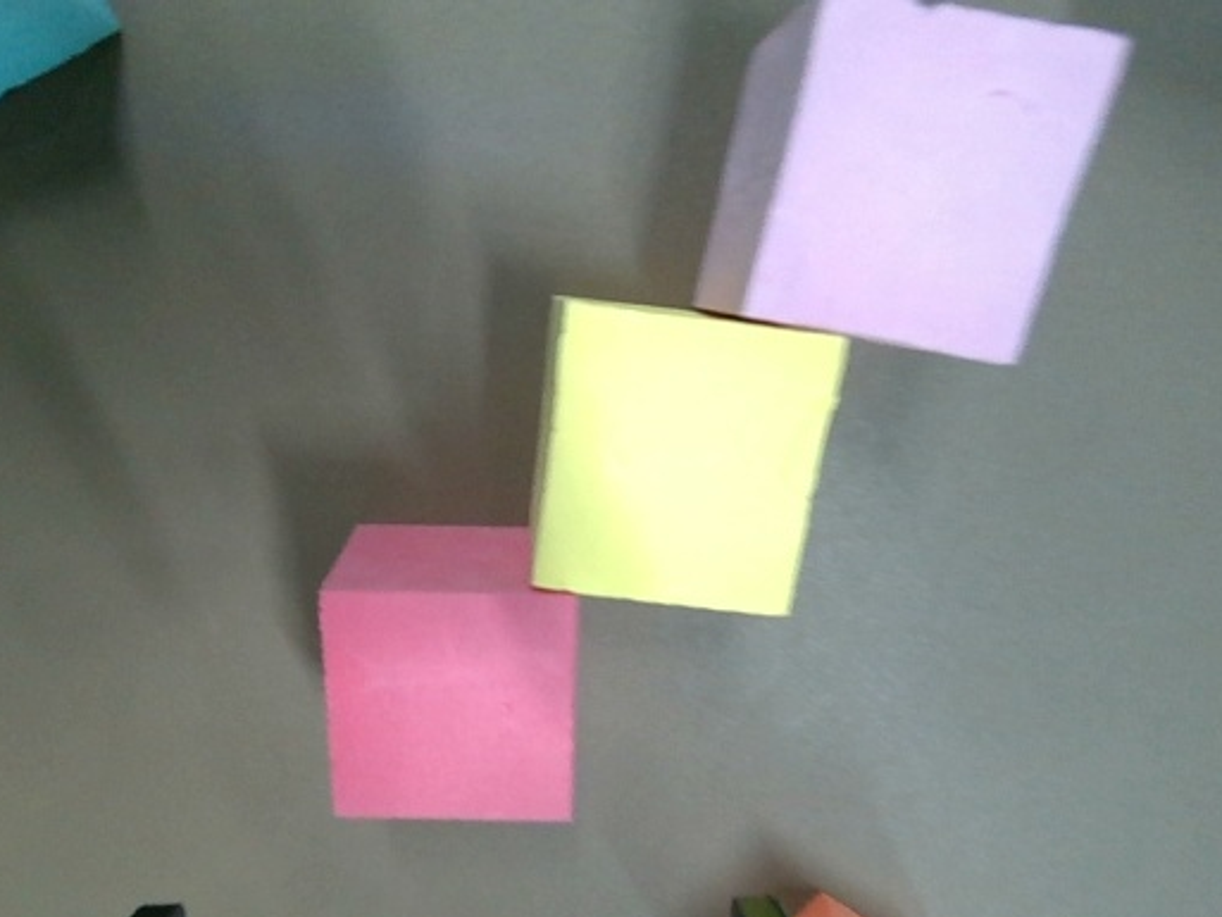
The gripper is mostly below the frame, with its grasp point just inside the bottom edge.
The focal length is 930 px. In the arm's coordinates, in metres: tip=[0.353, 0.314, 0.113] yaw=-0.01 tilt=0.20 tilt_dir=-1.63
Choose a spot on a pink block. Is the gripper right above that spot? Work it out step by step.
Pink block: pixel (451, 660)
Going straight down, the gripper lands at: (476, 749)
Offset right in the image ≈ -0.005 m
Offset up in the image ≈ 0.023 m
Image right, in the arm's axes = (cos(yaw), sin(yaw)) = (cos(-0.01), sin(-0.01)) = (1.000, -0.010)
Image up, in the arm's axes = (-sin(yaw), cos(yaw)) = (0.010, 1.000)
Move = offset right × image right + offset up × image up = -0.005 × (1.000, -0.010) + 0.023 × (0.010, 1.000) = (-0.005, 0.023) m
Target = tip + move = (0.353, 0.314) + (-0.005, 0.023) = (0.348, 0.337) m
Length of the move = √((-0.005)² + 0.023²) = 0.024 m
Lined up (within 0.02 m)? 0.024 ≥ 0.02, so no
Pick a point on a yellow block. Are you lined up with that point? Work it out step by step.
Yellow block: pixel (684, 418)
Going straight down, the gripper lands at: (476, 749)
Offset right in the image ≈ 0.046 m
Offset up in the image ≈ 0.077 m
Image right, in the arm's axes = (cos(yaw), sin(yaw)) = (cos(-0.01), sin(-0.01)) = (1.000, -0.010)
Image up, in the arm's axes = (-sin(yaw), cos(yaw)) = (0.010, 1.000)
Move = offset right × image right + offset up × image up = 0.046 × (1.000, -0.010) + 0.077 × (0.010, 1.000) = (0.047, 0.077) m
Target = tip + move = (0.353, 0.314) + (0.047, 0.077) = (0.400, 0.391) m
Length of the move = √(0.047² + 0.077²) = 0.090 m
Lined up (within 0.02 m)? 0.090 ≥ 0.02, so no
